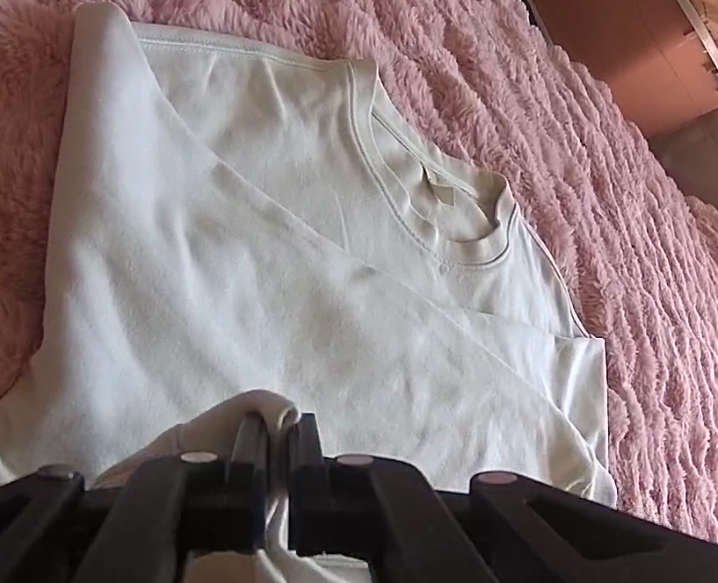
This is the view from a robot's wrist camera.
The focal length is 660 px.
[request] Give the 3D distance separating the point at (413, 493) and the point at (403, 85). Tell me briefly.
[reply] distance from the point at (413, 493) to the point at (403, 85) is roughly 0.415 meters
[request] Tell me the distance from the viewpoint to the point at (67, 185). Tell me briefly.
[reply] In camera coordinates, the point at (67, 185) has a depth of 0.219 meters.
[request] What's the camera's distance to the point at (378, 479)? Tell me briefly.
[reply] From the lens, the point at (378, 479) is about 0.098 meters away.
